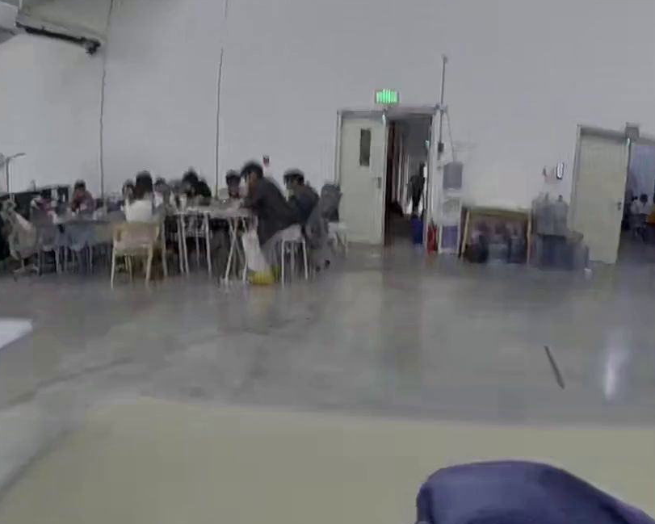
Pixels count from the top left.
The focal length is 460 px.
What's nearer the camera in this picture, point (554,209) or point (250,155)? Point (554,209).
distance camera point (237,165) 7.40 meters.
What's the camera depth reading for point (396,496)? 0.73 meters.
